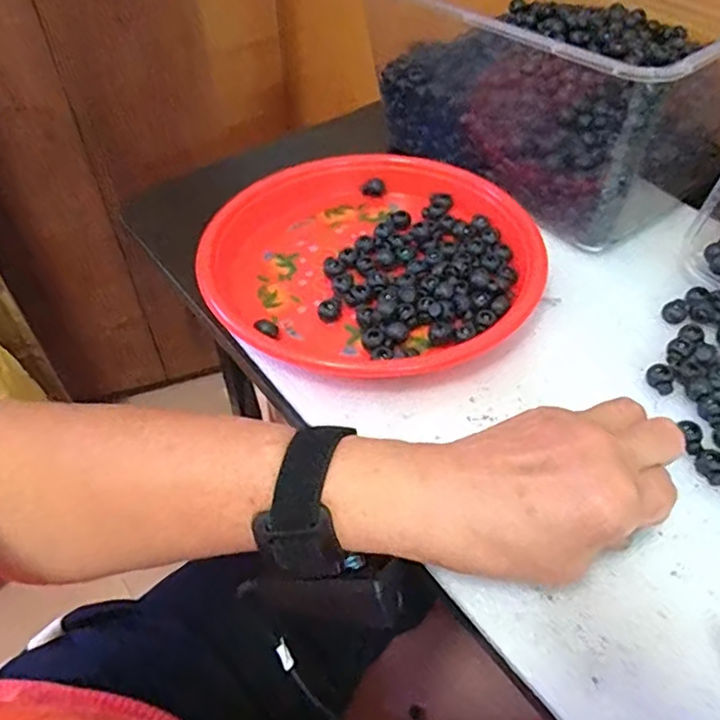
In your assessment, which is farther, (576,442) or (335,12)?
(335,12)

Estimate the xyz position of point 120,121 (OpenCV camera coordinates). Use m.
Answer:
(-0.392, -0.390, 1.027)

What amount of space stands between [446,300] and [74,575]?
0.889ft

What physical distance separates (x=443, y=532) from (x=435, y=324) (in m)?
0.18

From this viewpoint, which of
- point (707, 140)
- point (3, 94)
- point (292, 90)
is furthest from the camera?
point (292, 90)

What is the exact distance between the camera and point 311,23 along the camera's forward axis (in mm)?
1219

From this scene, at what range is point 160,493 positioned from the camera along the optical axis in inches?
11.00

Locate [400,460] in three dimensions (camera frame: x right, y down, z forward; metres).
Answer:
(0.018, 0.044, 0.279)

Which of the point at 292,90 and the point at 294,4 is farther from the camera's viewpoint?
the point at 292,90

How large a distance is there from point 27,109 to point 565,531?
102.8 centimetres

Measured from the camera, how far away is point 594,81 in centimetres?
52.0

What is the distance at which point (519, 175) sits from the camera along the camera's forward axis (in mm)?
490

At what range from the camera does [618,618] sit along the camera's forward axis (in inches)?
11.82

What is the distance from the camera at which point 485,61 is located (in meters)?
0.57

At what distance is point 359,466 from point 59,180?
1.00 m

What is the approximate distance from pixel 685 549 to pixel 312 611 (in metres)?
0.29

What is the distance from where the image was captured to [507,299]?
425mm

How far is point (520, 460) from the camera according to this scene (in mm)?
274

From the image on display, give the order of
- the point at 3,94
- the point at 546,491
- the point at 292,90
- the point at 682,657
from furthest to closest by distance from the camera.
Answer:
1. the point at 292,90
2. the point at 3,94
3. the point at 682,657
4. the point at 546,491

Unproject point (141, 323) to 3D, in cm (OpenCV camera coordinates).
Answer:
(-42.5, -7.2, 122.5)

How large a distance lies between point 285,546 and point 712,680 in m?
0.20

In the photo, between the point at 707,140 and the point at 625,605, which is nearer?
the point at 625,605

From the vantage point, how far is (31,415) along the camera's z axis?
29.0 centimetres
